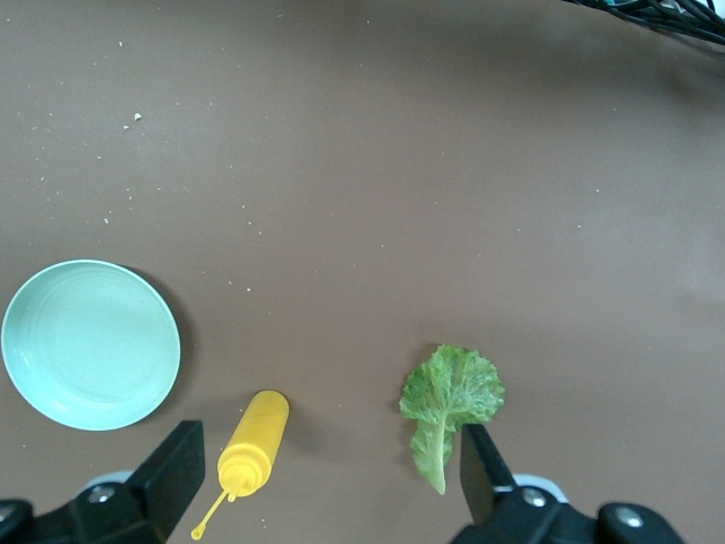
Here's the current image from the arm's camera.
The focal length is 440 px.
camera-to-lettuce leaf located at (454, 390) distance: 20.3 inches
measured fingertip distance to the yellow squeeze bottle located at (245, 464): 10.3 inches
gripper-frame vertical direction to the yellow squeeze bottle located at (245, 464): down
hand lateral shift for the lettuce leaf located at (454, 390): right by 4.7 inches
